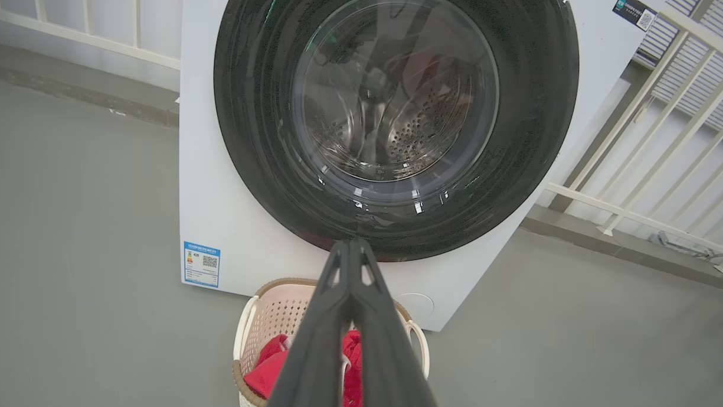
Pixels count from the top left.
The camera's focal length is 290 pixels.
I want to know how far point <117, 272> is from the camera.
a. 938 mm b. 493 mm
b.
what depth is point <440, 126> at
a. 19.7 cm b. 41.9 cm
b.
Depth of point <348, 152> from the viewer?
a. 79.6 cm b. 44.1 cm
b.
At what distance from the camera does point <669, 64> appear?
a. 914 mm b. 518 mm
a.
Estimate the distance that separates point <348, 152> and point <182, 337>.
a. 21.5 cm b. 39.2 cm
b.
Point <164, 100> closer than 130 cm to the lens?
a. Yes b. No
a.
